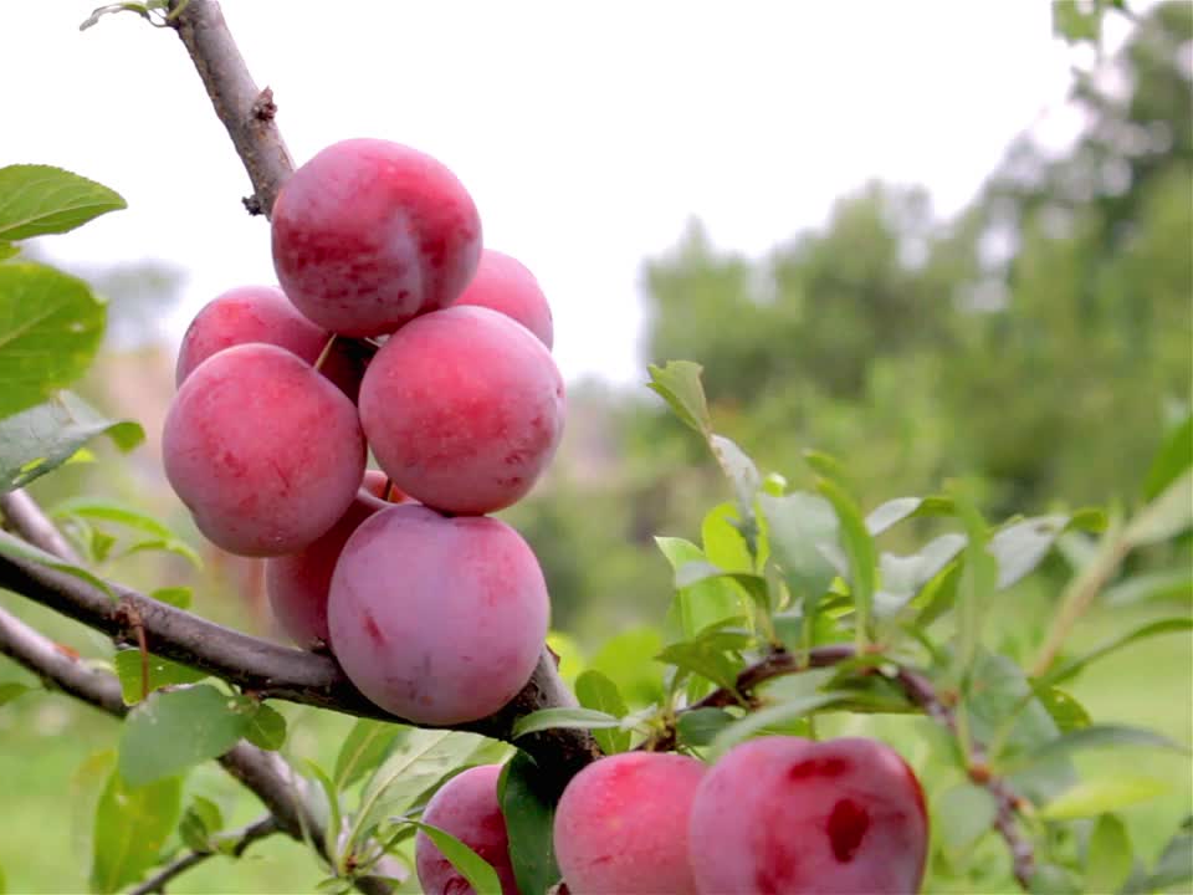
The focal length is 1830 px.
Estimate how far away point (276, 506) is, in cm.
37.3
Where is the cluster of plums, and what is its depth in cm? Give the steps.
Pixel: (392, 398)
Opposite edges: (334, 146), (425, 724)
Span in pixels = sqrt((425 - 334)^2 + (724 - 146)^2) = 585 px
Actual span: about 12.0 cm
Depth = focal length * actual span / span in pixels = 1830 * 12.0 / 585 = 37.5 cm
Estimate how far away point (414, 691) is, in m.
0.370
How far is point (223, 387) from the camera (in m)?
0.377
